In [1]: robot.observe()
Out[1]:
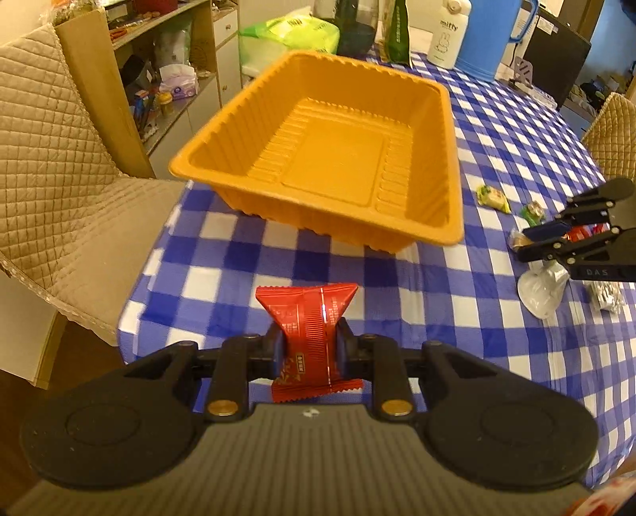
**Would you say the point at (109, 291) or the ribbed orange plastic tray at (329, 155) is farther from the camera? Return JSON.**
{"answer": "point at (109, 291)"}

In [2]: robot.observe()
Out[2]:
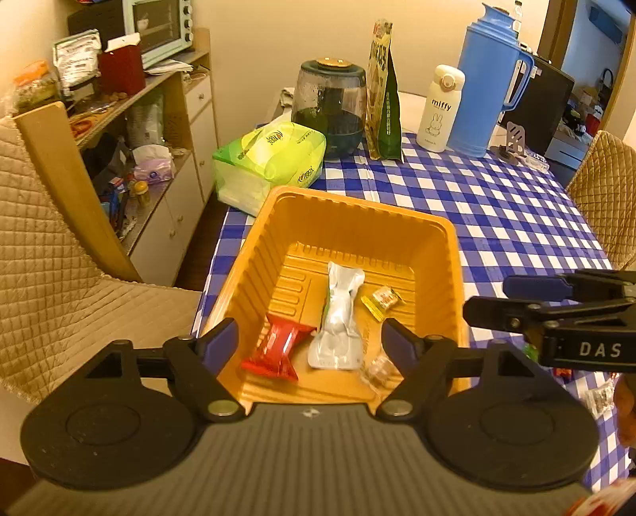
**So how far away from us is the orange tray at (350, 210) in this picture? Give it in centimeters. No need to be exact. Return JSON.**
{"answer_cm": 33}

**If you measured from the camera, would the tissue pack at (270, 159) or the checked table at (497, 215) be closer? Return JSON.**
{"answer": "tissue pack"}

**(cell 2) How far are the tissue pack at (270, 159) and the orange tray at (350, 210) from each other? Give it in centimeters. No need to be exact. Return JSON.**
{"answer_cm": 11}

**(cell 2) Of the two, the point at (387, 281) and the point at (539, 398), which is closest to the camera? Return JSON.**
{"answer": "point at (539, 398)"}

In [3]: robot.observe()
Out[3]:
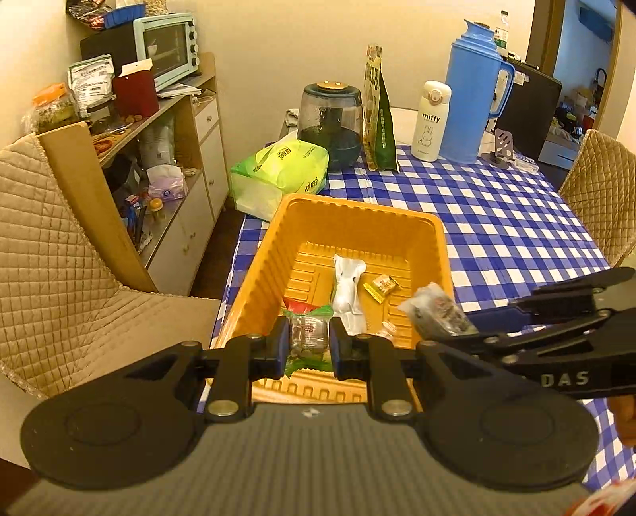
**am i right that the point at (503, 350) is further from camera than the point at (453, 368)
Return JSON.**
{"answer": true}

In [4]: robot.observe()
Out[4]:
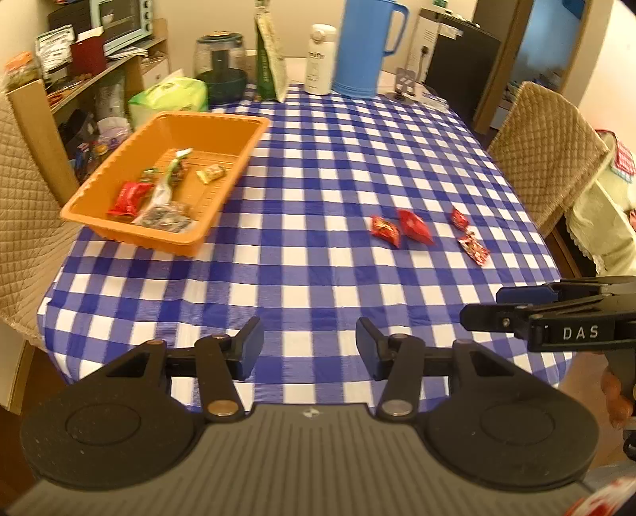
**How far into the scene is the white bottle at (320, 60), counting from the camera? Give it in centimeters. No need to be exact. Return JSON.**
{"answer_cm": 60}

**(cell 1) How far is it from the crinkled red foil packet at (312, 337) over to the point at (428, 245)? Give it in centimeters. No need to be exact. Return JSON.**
{"answer_cm": 17}

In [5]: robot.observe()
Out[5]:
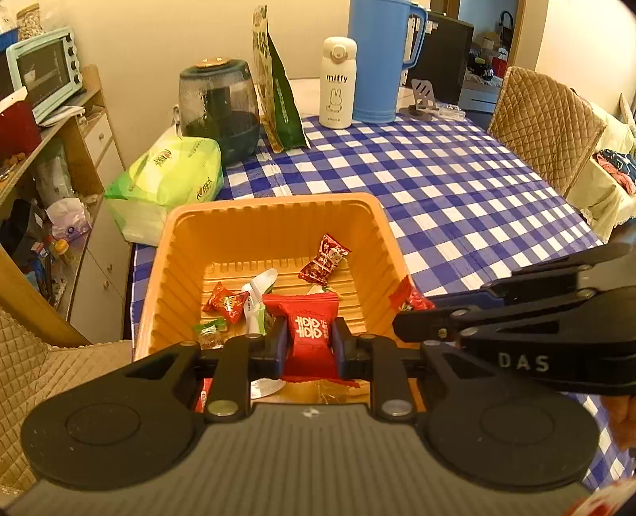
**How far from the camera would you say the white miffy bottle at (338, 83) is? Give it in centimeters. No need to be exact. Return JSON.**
{"answer_cm": 48}

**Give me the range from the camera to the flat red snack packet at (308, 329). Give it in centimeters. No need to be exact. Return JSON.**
{"answer_cm": 15}

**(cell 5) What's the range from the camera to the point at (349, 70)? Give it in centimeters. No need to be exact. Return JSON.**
{"answer_cm": 47}

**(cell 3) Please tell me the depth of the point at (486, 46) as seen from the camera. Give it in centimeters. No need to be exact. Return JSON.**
{"answer_cm": 45}

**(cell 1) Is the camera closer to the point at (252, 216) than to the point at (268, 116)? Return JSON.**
{"answer": true}

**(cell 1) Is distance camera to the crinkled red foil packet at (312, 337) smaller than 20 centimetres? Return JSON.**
{"answer": true}

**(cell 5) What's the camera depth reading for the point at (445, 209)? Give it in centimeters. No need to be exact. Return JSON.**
{"answer_cm": 39}

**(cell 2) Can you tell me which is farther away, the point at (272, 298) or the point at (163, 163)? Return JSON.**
{"answer": "point at (163, 163)"}

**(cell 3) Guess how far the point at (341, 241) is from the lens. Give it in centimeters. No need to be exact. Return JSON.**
{"answer_cm": 41}

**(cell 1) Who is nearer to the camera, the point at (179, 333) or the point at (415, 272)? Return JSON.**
{"answer": "point at (179, 333)"}

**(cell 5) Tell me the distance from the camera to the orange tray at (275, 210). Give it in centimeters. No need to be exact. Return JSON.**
{"answer_cm": 29}

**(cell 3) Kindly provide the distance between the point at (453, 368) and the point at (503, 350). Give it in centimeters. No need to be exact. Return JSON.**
{"answer_cm": 6}

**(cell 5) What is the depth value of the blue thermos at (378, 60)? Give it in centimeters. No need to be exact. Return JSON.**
{"answer_cm": 50}

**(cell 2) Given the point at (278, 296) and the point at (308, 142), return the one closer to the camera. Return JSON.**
{"answer": "point at (278, 296)"}

